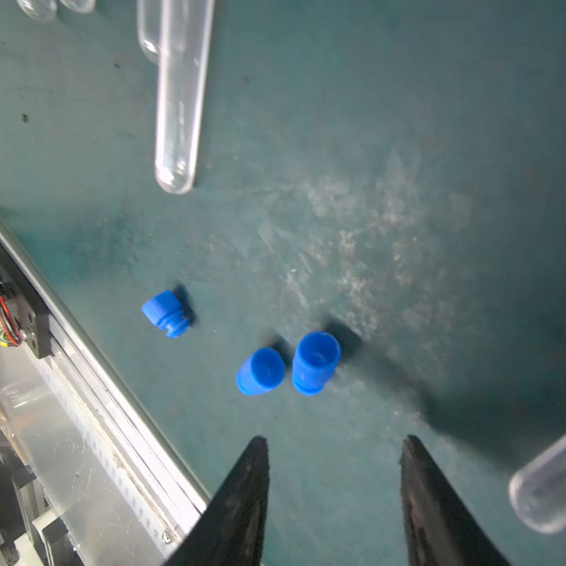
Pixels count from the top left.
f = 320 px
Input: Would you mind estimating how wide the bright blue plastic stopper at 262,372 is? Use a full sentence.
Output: The breadth of the bright blue plastic stopper at 262,372 is about 2.0cm.
